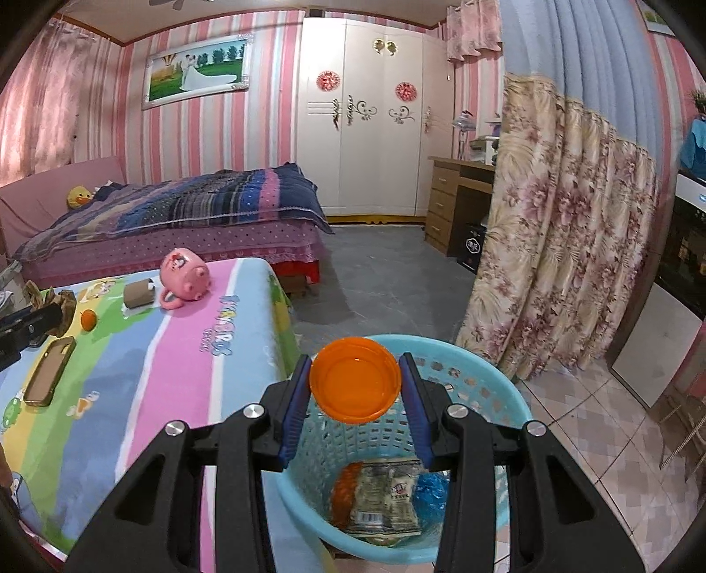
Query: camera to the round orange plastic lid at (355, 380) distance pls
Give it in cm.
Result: 11.5 centimetres.
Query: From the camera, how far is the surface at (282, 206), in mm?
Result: 1074 millimetres.
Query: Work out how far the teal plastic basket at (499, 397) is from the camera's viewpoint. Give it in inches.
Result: 9.9 inches.
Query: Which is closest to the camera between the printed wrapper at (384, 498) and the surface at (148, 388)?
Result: The surface at (148, 388).
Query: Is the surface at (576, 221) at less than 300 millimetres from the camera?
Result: No.
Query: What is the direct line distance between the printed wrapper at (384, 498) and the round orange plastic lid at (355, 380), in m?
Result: 0.286 metres.
